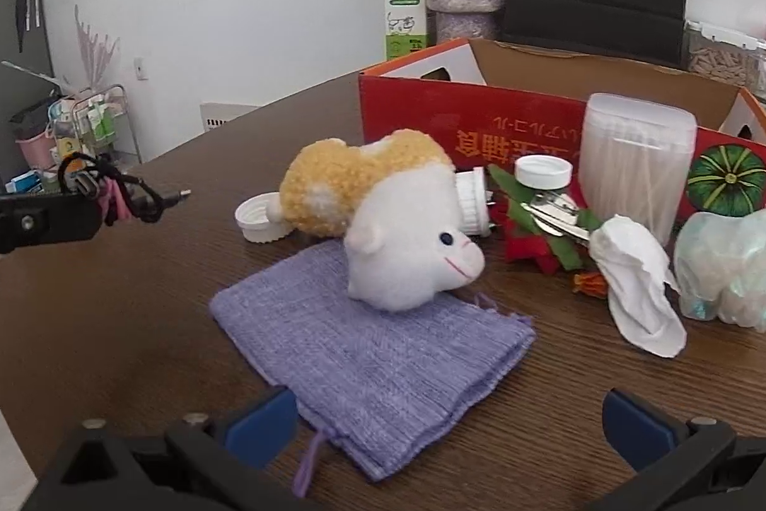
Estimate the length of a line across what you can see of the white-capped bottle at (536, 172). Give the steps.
Physical span ≈ 3.1 cm
Opposite edges: (514, 172), (572, 172)
Apparent span = 572 - 514 = 58 px
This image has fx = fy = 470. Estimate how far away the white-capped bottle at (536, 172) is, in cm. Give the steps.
Distance from the camera = focal length × physical span / apparent span = 470 × 3.1 / 58 = 25.1 cm
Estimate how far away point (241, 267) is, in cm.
26.4
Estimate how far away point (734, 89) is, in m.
0.41
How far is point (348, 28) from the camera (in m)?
0.86
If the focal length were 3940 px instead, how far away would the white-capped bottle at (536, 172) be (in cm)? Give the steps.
Distance from the camera = focal length × physical span / apparent span = 3940 × 3.1 / 58 = 210.6 cm
